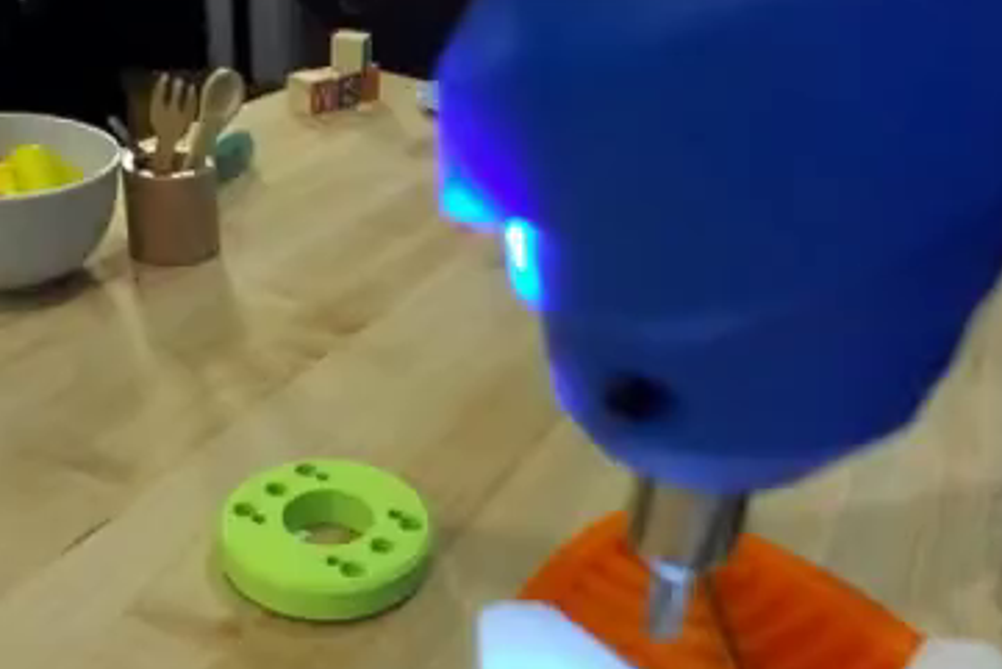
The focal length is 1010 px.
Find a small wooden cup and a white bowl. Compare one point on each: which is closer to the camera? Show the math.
Small wooden cup: pixel (170, 201), depth ≈ 62.4 cm
White bowl: pixel (4, 242), depth ≈ 55.6 cm
Compare the depths: 55.6 < 62.4
Closer to the camera: white bowl
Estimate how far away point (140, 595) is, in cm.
40.5
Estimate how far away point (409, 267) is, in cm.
67.4
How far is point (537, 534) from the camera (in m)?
0.455
